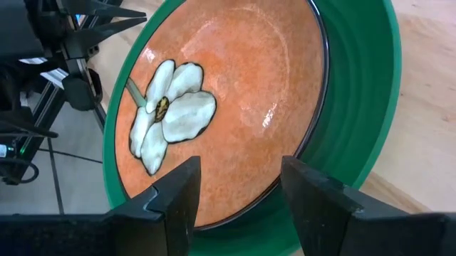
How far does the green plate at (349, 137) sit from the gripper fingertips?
The green plate is located 57 mm from the end effector's fingertips.
